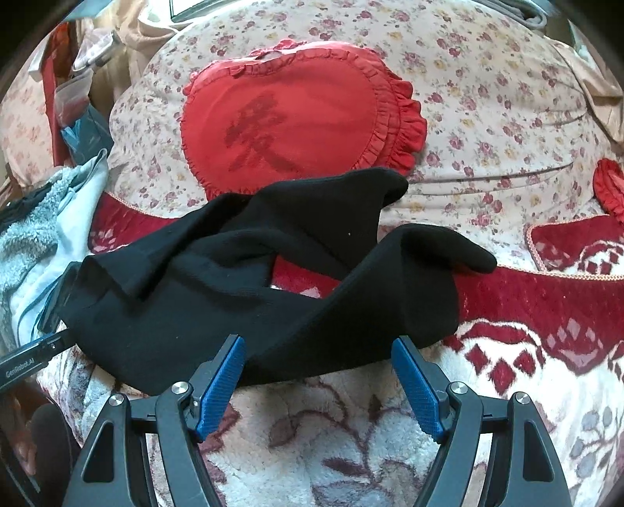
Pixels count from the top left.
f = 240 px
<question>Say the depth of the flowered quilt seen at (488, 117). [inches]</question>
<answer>I'd estimate 11.8 inches.</answer>
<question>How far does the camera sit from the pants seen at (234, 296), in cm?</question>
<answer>It's 20.1 centimetres away.</answer>
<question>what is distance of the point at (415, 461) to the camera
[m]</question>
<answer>Somewhere near 0.115 metres.</answer>
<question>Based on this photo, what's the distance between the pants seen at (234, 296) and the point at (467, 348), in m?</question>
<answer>It's about 0.206 metres.</answer>
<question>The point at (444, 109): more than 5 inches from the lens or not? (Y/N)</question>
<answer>Y</answer>
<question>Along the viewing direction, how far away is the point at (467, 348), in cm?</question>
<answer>Around 16.6 centimetres.</answer>
